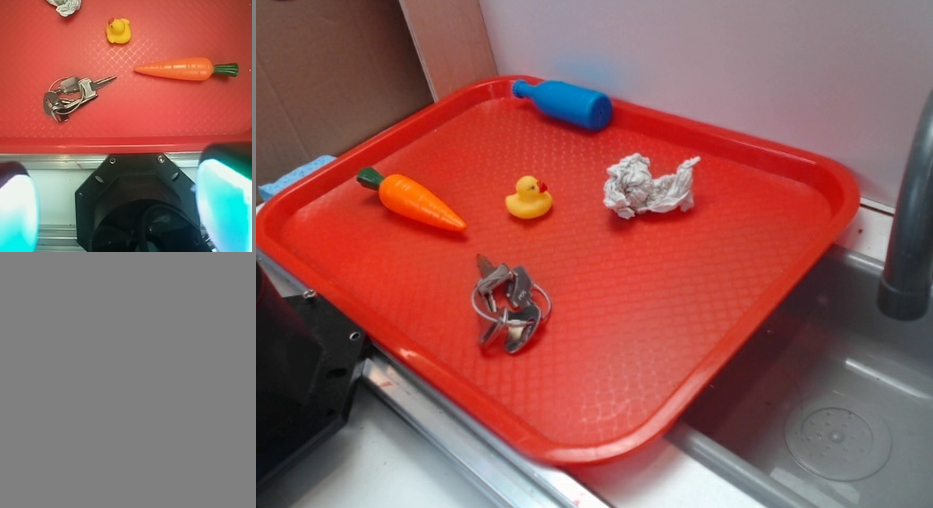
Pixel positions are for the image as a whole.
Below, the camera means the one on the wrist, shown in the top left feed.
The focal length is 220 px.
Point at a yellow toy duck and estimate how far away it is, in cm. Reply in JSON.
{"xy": [119, 31], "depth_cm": 26.5}
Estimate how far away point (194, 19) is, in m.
0.292
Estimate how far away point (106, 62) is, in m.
0.284
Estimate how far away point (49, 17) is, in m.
0.286
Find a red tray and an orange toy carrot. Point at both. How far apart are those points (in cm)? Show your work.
Red tray: at (183, 122), depth: about 28.3 cm
Orange toy carrot: at (183, 69), depth: about 26.8 cm
Offset across the image: about 6.7 cm
Depth offset = 28.3 - 26.8 = 1.5 cm
Distance = sqrt(offset across the image^2 + depth offset^2) = sqrt(6.7^2 + 1.5^2) = 6.9 cm
